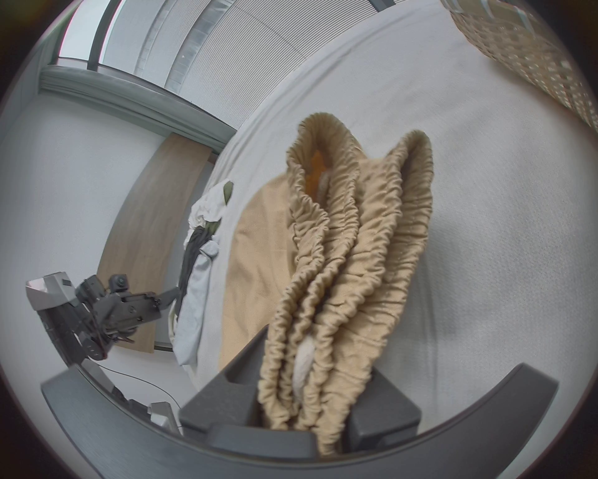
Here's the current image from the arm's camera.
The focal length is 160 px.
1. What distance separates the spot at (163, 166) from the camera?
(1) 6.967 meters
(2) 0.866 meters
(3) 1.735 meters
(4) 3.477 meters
2
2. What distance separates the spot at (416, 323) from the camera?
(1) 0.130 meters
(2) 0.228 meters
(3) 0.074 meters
3
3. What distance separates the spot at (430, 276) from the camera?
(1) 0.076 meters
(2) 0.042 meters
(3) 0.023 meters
1
